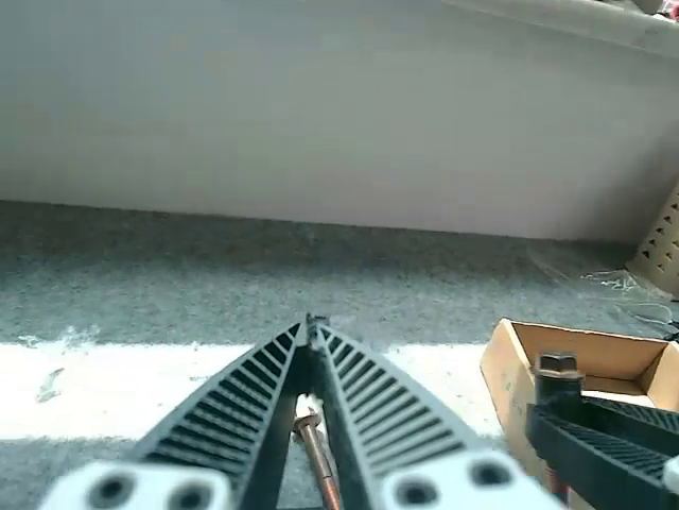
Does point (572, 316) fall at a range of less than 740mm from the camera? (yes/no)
yes
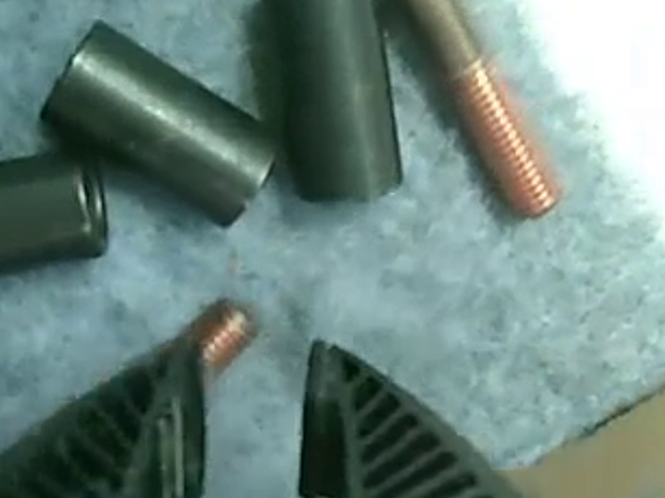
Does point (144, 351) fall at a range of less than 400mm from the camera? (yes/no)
yes
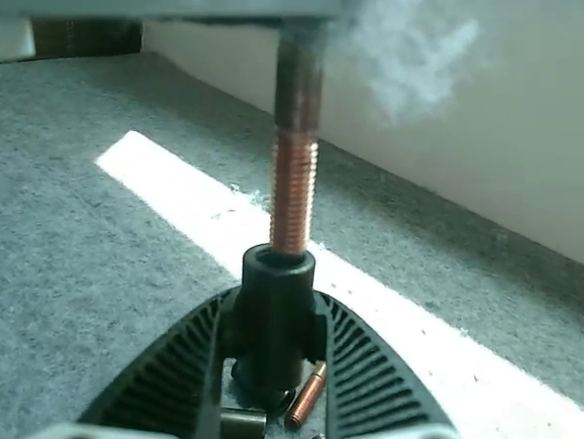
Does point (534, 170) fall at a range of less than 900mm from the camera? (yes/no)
yes
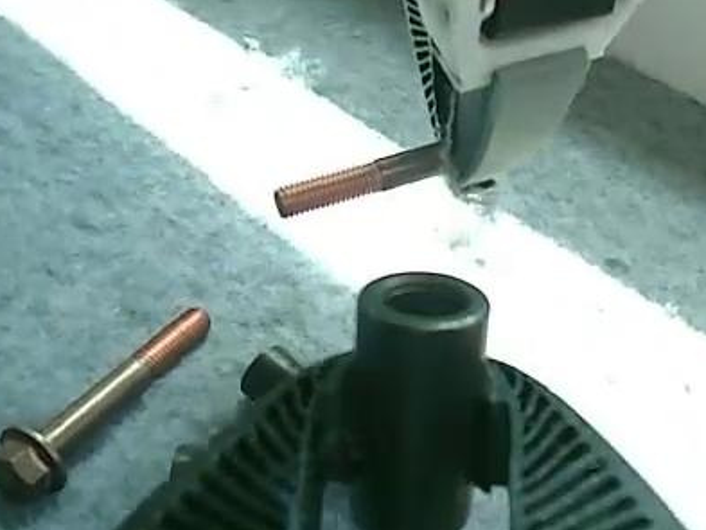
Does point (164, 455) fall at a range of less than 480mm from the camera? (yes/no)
yes
